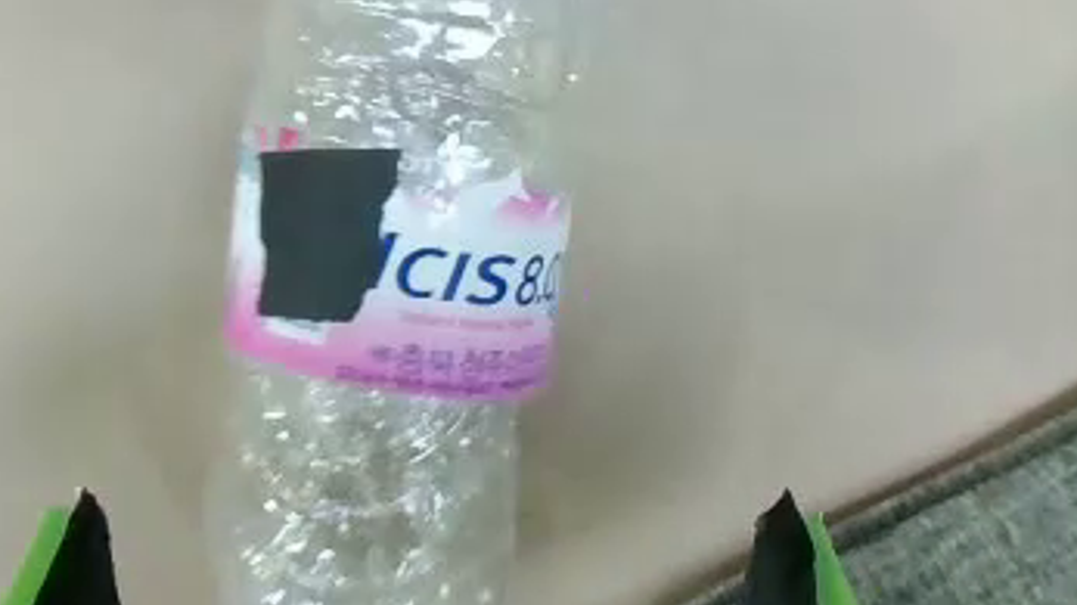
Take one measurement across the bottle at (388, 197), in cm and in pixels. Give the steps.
Actual span ≈ 4.9 cm
Opposite edges: (236, 182), (567, 215)
Span in pixels = √((567 − 236)² + (215 − 182)²) = 333 px
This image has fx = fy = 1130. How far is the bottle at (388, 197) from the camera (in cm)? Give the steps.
Distance from the camera = focal length × actual span ÷ span in pixels = 1130 × 4.9 ÷ 333 = 16.6 cm
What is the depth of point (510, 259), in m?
0.157
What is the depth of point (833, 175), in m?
0.204
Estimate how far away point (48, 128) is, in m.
0.206
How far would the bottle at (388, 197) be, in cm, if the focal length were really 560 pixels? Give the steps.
Distance from the camera = focal length × actual span ÷ span in pixels = 560 × 4.9 ÷ 333 = 8.2 cm
